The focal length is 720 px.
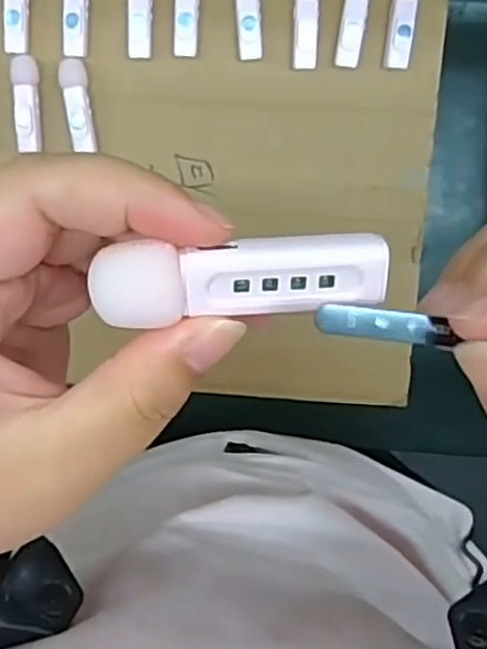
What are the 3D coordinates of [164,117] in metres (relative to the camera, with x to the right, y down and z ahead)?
(-0.056, -0.145, 0.496)

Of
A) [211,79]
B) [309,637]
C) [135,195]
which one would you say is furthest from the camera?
[211,79]

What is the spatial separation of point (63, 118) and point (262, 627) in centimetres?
36.8

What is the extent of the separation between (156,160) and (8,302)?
1.195 feet

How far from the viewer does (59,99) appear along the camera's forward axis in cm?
48.4

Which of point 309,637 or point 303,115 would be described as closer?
point 309,637

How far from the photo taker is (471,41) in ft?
1.84

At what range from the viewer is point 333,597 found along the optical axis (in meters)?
0.26

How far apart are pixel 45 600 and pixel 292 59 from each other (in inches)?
14.98

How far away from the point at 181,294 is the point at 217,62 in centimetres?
37.5

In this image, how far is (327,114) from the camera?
19.52 inches

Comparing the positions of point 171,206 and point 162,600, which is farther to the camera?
point 162,600

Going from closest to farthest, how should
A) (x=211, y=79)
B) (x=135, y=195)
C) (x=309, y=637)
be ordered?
(x=135, y=195)
(x=309, y=637)
(x=211, y=79)

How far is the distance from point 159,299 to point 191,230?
16 mm

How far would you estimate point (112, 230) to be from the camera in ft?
0.49

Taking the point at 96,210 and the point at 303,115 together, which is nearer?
the point at 96,210

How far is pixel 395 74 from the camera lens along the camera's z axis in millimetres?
491

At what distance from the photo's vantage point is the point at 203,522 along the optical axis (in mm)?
308

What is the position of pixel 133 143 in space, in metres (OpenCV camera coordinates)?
(-0.078, -0.128, 0.498)

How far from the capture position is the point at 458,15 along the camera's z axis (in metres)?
0.56

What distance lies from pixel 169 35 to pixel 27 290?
370mm

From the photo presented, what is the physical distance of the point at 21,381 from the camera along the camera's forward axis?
164 millimetres

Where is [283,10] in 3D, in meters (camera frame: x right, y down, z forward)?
(0.026, -0.211, 0.479)
